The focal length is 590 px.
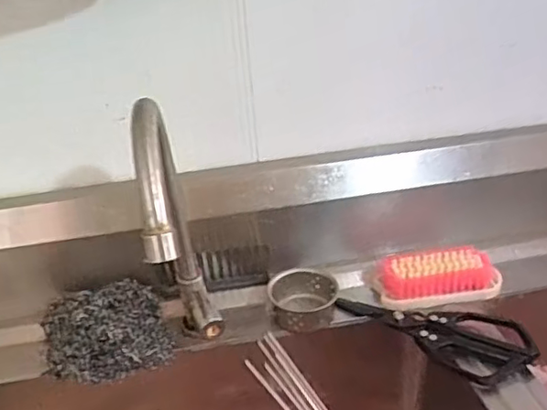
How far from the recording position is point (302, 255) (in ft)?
2.325

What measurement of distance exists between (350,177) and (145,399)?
1.170ft

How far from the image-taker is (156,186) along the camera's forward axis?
1.249 ft

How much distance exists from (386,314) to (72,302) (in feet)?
1.067

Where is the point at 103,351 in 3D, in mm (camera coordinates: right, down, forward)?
(-167, 145, 584)

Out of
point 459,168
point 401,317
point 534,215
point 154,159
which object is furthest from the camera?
point 534,215

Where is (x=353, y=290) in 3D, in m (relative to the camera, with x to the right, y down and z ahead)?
(0.092, 0.099, 0.683)

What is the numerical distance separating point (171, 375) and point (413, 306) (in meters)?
0.296

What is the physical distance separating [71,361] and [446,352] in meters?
0.373

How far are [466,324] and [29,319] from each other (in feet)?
1.606

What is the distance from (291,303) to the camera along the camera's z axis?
2.204 ft

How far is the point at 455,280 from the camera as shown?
65.2 centimetres

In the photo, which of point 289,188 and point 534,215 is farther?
point 534,215

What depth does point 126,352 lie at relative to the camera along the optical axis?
58.6 cm

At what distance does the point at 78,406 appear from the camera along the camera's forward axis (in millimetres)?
696

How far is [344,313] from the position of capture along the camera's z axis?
2.125 feet

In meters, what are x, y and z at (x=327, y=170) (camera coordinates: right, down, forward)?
(0.061, -0.039, 0.663)

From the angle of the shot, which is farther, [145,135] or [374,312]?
[374,312]

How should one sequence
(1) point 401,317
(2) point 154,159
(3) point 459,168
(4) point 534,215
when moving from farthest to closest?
1. (4) point 534,215
2. (3) point 459,168
3. (1) point 401,317
4. (2) point 154,159

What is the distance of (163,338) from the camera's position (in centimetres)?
61.0

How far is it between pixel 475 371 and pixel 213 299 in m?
0.295

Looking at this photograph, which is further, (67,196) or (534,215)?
(534,215)

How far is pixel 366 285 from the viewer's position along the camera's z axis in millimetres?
696
